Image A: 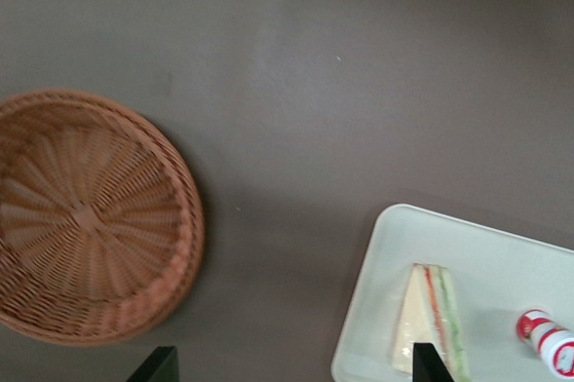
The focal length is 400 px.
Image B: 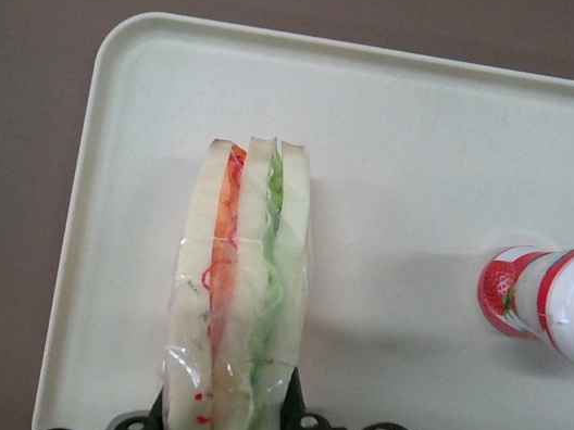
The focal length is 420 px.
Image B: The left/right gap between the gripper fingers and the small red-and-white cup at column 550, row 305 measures 0.128m right.
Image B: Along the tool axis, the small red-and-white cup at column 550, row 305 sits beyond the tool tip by 0.007m.
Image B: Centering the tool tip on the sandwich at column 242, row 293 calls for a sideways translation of 0.006m right.
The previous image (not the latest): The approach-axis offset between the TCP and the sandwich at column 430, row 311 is 0.337m.
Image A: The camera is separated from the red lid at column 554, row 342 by 0.448m.
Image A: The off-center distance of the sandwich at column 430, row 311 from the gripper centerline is 0.155m right.
